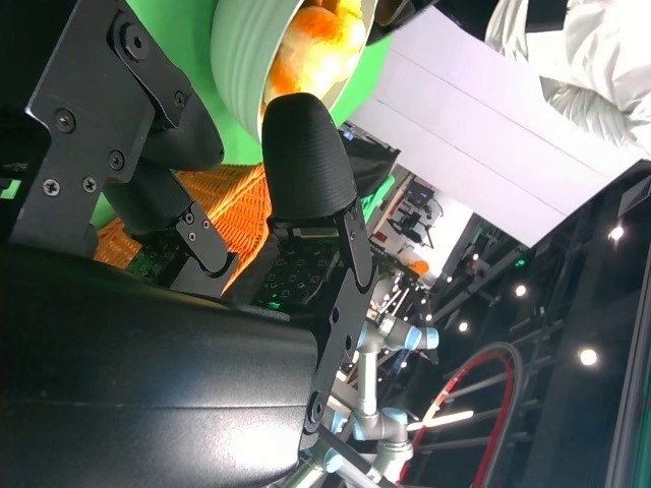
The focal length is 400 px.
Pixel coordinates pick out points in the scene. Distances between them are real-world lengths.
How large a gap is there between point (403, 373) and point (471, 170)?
4.434 m

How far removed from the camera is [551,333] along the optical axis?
4.507m

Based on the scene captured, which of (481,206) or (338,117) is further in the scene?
(481,206)

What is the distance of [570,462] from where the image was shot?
297.0 centimetres

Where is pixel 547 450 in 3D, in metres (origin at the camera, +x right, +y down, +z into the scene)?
(1.803, 1.732, 3.247)

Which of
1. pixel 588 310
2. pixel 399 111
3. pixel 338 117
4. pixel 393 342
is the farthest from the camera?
pixel 588 310

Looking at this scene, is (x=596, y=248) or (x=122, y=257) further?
(x=596, y=248)

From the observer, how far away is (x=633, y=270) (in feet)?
12.117

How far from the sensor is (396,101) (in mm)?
2795

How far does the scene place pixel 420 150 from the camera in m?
2.957

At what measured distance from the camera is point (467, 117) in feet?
8.434

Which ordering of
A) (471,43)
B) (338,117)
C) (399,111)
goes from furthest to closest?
(399,111) → (471,43) → (338,117)

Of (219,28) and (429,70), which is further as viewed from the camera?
(429,70)

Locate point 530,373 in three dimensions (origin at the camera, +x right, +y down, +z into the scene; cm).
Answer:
(221.1, 144.9, 434.2)

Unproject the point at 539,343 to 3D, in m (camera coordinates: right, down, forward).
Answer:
(2.392, 1.148, 4.493)

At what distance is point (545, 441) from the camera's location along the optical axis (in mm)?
3338

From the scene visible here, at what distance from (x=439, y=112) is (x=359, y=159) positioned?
1.644 meters

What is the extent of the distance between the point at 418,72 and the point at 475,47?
39.8 centimetres

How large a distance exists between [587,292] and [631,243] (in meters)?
0.642

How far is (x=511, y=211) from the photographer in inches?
112.19

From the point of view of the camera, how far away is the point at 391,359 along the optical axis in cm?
651.9

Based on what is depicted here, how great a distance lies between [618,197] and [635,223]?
0.774 m

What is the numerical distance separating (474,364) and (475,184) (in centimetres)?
337.2
